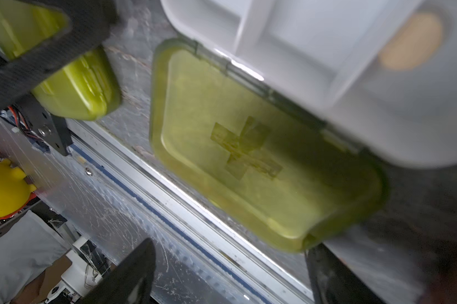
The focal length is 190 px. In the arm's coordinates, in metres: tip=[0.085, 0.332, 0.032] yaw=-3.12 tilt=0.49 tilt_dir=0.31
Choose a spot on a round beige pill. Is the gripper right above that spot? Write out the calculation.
Round beige pill: at (415, 43)
Spot straight below the gripper: (253, 209)
Offset right in the picture ~ 0.039 m
Offset up in the picture ~ 0.088 m
Picture right, in the arm's axes = (cos(yaw), sin(yaw)) = (cos(-3.12), sin(-3.12)) = (-1.000, -0.022)
Picture up, in the arm's axes = (-sin(yaw), cos(yaw)) = (0.022, -1.000)
Move = offset right * picture right + offset up * picture up = 0.039 * (-1.000, -0.022) + 0.088 * (0.022, -1.000) = (-0.037, -0.089) m
Target = tip + move = (0.085, 0.332) + (-0.037, -0.089) = (0.048, 0.243) m
Length of the move = sqrt((-0.037)**2 + (-0.089)**2) = 0.096 m
Lined up (within 0.02 m)? 0.096 >= 0.02, so no
